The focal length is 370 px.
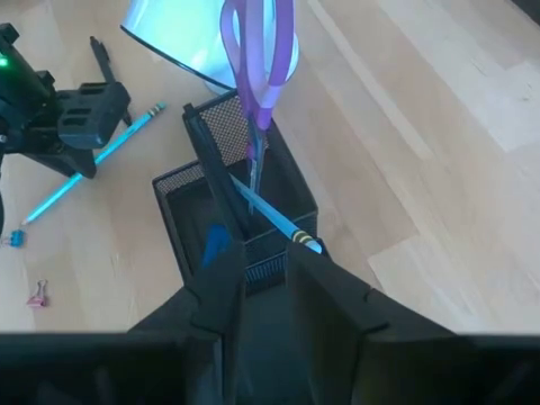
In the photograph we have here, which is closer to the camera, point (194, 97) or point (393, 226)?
point (393, 226)

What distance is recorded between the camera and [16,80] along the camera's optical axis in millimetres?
242

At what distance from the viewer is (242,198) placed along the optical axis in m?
0.23

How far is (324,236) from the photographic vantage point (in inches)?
11.75

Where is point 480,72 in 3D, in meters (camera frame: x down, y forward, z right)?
(-0.114, 0.338, 0.184)

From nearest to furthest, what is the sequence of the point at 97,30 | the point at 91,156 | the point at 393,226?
the point at 393,226 → the point at 91,156 → the point at 97,30

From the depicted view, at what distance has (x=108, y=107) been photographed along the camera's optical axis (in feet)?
0.86

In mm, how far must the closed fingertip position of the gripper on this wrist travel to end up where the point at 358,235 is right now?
199

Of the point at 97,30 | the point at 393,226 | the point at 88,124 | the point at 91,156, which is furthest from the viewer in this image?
the point at 97,30

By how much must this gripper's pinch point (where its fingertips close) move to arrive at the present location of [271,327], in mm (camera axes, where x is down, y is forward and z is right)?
(74, 161, 1)

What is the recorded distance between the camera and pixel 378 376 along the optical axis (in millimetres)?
58

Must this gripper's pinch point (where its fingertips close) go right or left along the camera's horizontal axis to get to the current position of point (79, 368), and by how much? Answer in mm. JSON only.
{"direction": "left", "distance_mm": 17}

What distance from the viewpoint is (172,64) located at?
1.272 ft

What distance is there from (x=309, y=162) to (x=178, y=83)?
168mm

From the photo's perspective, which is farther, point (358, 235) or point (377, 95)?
point (377, 95)

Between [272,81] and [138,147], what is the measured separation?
0.632ft

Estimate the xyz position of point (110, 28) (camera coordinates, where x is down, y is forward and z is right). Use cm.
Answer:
(-21.1, 42.2, -19.3)

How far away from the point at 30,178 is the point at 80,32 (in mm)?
199

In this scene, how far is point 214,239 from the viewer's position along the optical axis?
0.30 metres

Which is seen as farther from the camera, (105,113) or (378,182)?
(378,182)

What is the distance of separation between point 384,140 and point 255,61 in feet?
0.51

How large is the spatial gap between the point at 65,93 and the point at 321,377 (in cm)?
29.4

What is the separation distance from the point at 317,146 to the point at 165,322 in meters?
0.29

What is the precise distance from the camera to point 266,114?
0.742ft

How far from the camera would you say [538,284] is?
271mm

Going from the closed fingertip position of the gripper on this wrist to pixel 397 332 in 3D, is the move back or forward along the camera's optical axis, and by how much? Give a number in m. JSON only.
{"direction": "back", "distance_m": 0.050}

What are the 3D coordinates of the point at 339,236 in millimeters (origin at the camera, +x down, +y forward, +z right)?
(27, 297, 54)
